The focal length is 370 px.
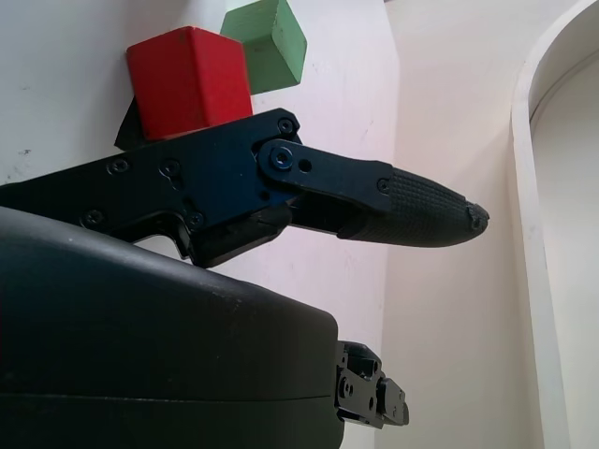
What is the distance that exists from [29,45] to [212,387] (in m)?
0.163

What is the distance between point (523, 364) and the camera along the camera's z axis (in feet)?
1.475

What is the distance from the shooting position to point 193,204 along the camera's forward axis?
8.2 cm

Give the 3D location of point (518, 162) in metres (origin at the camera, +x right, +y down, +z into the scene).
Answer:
(0.291, -0.087, 0.503)

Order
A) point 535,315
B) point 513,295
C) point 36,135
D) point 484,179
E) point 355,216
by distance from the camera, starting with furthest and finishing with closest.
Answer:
point 484,179
point 513,295
point 535,315
point 36,135
point 355,216

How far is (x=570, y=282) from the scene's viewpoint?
51.0 cm

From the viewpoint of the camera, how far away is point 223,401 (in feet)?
0.216

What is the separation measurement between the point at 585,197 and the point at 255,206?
2.071ft

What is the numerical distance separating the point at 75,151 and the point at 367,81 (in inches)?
18.80

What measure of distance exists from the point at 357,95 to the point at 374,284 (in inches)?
10.54

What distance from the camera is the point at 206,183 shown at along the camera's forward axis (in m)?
0.083

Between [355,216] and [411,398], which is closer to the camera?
[355,216]

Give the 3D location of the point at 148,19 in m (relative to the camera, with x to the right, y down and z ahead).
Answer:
(-0.088, -0.114, 0.202)

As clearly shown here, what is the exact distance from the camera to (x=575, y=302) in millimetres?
497

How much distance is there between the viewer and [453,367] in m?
0.488

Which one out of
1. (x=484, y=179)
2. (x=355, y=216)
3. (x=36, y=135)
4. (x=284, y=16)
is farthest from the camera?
(x=484, y=179)

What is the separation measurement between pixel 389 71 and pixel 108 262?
72.0cm

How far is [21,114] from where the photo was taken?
5.70 inches

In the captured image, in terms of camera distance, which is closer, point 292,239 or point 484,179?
point 292,239

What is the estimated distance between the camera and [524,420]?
16.87 inches

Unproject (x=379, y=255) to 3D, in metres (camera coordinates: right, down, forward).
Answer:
(0.109, 0.046, 0.557)

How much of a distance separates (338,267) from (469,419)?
26.1cm

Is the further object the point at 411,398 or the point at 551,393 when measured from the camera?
the point at 411,398
